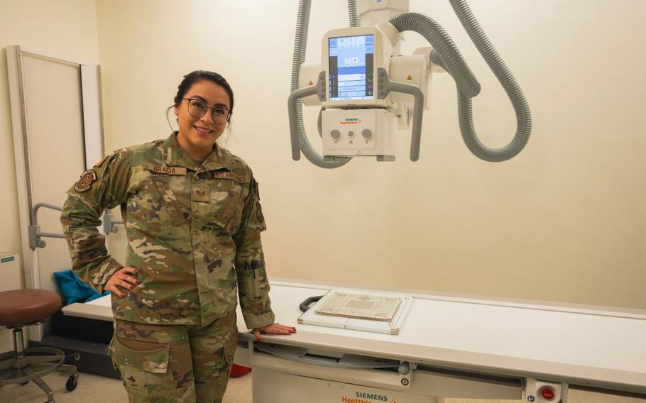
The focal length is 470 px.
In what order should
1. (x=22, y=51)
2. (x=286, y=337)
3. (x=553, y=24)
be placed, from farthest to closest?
(x=22, y=51) > (x=553, y=24) > (x=286, y=337)

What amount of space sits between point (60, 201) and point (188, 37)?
1416 millimetres

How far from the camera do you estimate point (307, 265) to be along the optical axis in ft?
10.1

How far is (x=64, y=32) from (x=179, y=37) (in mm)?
789

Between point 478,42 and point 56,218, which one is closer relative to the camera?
point 478,42

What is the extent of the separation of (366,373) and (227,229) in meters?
0.62

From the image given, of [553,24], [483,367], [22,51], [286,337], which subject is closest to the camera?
[483,367]

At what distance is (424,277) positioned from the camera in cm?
280

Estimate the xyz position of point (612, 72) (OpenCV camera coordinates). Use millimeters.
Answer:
(1457, -651, 2379)

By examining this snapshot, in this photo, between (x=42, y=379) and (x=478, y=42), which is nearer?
(x=478, y=42)

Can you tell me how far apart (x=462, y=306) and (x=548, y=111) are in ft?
4.26

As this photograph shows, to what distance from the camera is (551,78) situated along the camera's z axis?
247 cm

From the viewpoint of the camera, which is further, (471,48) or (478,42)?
(471,48)

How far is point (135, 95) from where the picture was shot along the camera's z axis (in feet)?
11.1

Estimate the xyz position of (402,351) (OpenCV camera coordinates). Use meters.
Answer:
(0.22, 0.43, 1.34)

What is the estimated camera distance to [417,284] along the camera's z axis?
2.81 m

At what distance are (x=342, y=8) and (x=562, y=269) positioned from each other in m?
1.93

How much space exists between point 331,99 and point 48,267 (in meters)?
2.58

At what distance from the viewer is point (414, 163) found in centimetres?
273

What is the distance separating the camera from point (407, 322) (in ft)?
5.28

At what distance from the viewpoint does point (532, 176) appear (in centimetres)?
254

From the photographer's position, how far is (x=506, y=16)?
251 centimetres

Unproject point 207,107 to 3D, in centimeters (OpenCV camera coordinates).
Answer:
(-34, -27, 138)
